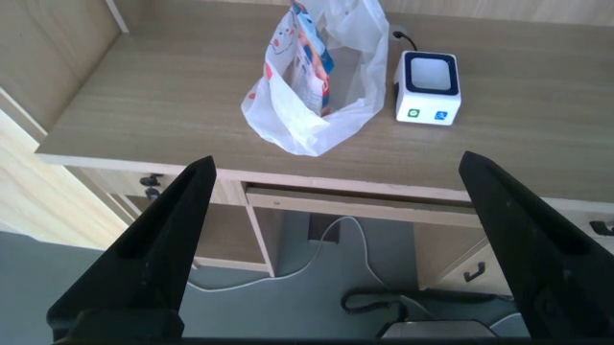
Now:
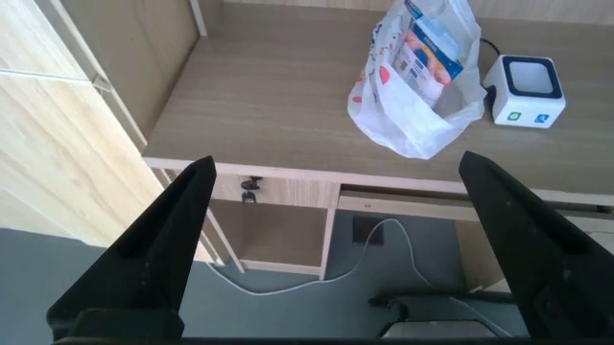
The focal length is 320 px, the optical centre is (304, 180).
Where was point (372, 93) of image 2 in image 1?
[266, 90]
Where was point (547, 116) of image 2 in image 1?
[446, 113]
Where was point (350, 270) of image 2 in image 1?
[302, 268]
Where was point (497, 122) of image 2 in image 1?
[399, 118]
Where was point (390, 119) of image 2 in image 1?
[278, 115]
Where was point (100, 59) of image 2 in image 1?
out of view
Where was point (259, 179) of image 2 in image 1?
[159, 176]
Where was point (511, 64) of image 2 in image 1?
[413, 60]
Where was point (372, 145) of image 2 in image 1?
[263, 142]
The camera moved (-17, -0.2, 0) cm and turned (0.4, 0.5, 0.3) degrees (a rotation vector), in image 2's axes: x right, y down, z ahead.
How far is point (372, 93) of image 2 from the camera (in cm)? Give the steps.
Match in image 1: (266, 90)
Lens distortion: small
Without the rotation = (266, 90) rotated by (-0.4, -0.5, -0.3) degrees = (263, 93)
Disparity in x = 263 - 372 = -109 px
Pixels from centre = 263 - 304 = -41 px
Depth = (focal length × move right - pixels from centre × move ahead) / disparity = (320 × (-17) - (-41) × 0) / (-109) = (-5440 - 0) / (-109) = -5440 / (-109) = 49.9 cm
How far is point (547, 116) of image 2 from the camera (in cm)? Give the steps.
Match in image 1: (446, 113)
Lens distortion: small
Without the rotation = (446, 113) rotated by (-0.4, -0.5, -0.3) degrees = (442, 115)
Disparity in x = 442 - 547 = -105 px
Pixels from centre = 442 - 304 = 138 px
Depth = (focal length × move right - pixels from centre × move ahead) / disparity = (320 × (-17) - 138 × 0) / (-105) = (-5440 - 0) / (-105) = -5440 / (-105) = 51.8 cm
